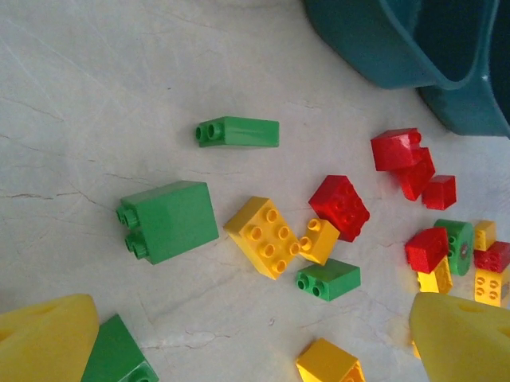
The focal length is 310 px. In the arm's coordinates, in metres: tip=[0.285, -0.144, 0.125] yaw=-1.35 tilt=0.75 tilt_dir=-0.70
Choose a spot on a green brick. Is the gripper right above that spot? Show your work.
Green brick: at (225, 130)
Where the gripper would land: (160, 260)
Gap right in the picture ≈ 0.036 m
Gap up in the picture ≈ 0.066 m
Picture right, in the arm's axes = (cos(yaw), sin(yaw)) = (cos(-1.35), sin(-1.35)) = (0.219, -0.976)
Picture up, in the arm's axes = (-sin(yaw), cos(yaw)) = (0.976, 0.219)
Move = gap right * picture right + gap up * picture up = 0.036 * (0.219, -0.976) + 0.066 * (0.976, 0.219) = (0.072, -0.021) m
Target = tip + move = (0.285, -0.144) + (0.072, -0.021) = (0.357, -0.165) m
Length of the move = sqrt(0.072^2 + (-0.021)^2) = 0.075 m
Lined up (within 0.02 m)? 0.075 >= 0.02, so no
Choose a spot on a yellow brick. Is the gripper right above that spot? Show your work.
Yellow brick: at (257, 228)
Where the gripper would land: (160, 260)
Gap right in the picture ≈ 0.067 m
Gap up in the picture ≈ 0.009 m
Picture right, in the arm's axes = (cos(yaw), sin(yaw)) = (cos(-1.35), sin(-1.35)) = (0.219, -0.976)
Picture up, in the arm's axes = (-sin(yaw), cos(yaw)) = (0.976, 0.219)
Move = gap right * picture right + gap up * picture up = 0.067 * (0.219, -0.976) + 0.009 * (0.976, 0.219) = (0.023, -0.063) m
Target = tip + move = (0.285, -0.144) + (0.023, -0.063) = (0.308, -0.207) m
Length of the move = sqrt(0.023^2 + (-0.063)^2) = 0.067 m
Lined up (within 0.02 m)? 0.067 >= 0.02, so no
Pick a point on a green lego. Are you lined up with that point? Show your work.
Green lego: at (331, 280)
Where the gripper would land: (160, 260)
Gap right in the picture ≈ 0.127 m
Gap up in the picture ≈ -0.035 m
Picture right, in the arm's axes = (cos(yaw), sin(yaw)) = (cos(-1.35), sin(-1.35)) = (0.219, -0.976)
Picture up, in the arm's axes = (-sin(yaw), cos(yaw)) = (0.976, 0.219)
Move = gap right * picture right + gap up * picture up = 0.127 * (0.219, -0.976) + (-0.035) * (0.976, 0.219) = (-0.006, -0.132) m
Target = tip + move = (0.285, -0.144) + (-0.006, -0.132) = (0.279, -0.276) m
Length of the move = sqrt((-0.006)^2 + (-0.132)^2) = 0.132 m
Lined up (within 0.02 m)? 0.132 >= 0.02, so no
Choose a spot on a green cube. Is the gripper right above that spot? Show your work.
Green cube: at (117, 360)
Where the gripper would land: (160, 260)
Gap right in the picture ≈ -0.018 m
Gap up in the picture ≈ -0.049 m
Picture right, in the arm's axes = (cos(yaw), sin(yaw)) = (cos(-1.35), sin(-1.35)) = (0.219, -0.976)
Picture up, in the arm's axes = (-sin(yaw), cos(yaw)) = (0.976, 0.219)
Move = gap right * picture right + gap up * picture up = -0.018 * (0.219, -0.976) + (-0.049) * (0.976, 0.219) = (-0.052, 0.007) m
Target = tip + move = (0.285, -0.144) + (-0.052, 0.007) = (0.233, -0.137) m
Length of the move = sqrt((-0.052)^2 + 0.007^2) = 0.052 m
Lined up (within 0.02 m)? 0.052 >= 0.02, so no
